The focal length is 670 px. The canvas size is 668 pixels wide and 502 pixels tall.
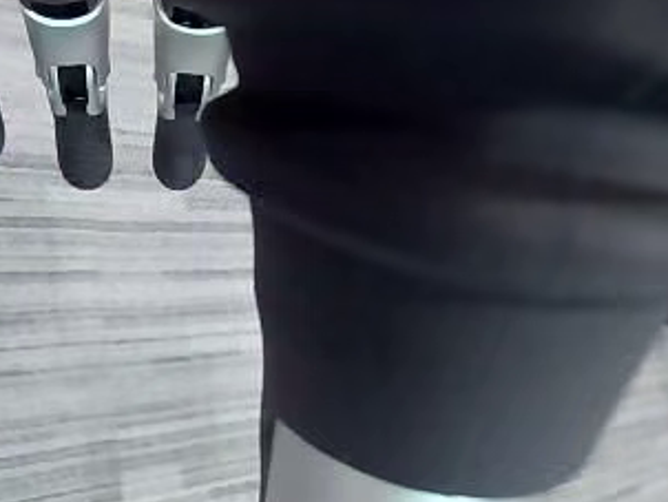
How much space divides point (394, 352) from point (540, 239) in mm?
18

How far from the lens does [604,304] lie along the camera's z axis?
0.228 ft

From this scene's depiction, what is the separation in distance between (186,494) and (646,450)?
39.01 inches

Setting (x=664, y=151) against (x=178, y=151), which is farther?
(x=178, y=151)

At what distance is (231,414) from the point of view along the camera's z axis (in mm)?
694

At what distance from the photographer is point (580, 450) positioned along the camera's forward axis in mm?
82

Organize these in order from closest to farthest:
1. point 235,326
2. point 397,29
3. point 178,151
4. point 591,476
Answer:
point 397,29, point 178,151, point 235,326, point 591,476

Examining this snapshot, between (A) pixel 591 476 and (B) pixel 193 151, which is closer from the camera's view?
(B) pixel 193 151

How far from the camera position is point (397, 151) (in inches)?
2.52

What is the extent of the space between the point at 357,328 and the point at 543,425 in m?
0.02

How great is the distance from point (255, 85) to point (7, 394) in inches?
22.10

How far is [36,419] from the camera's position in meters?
0.55

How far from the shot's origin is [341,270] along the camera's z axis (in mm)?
68

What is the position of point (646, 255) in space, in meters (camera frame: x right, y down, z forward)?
(0.028, 0.001, 0.067)

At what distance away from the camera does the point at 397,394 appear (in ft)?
0.23

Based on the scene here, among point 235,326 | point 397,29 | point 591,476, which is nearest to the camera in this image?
point 397,29

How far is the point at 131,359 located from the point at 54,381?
0.264ft

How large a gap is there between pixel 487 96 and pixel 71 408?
1.949 feet

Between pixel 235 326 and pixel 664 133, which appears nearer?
pixel 664 133

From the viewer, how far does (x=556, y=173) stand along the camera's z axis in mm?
63

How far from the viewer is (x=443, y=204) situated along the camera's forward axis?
6.4 cm

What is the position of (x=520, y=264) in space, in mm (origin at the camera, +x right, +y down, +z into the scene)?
(17, 1, 65)

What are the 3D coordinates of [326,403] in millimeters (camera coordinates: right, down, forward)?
(-1, 17, 74)
